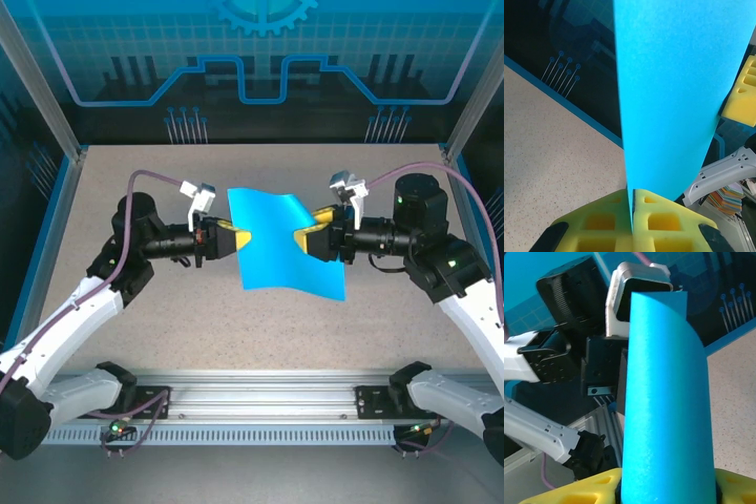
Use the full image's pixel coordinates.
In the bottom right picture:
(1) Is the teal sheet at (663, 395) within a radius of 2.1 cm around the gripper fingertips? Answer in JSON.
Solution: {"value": false}
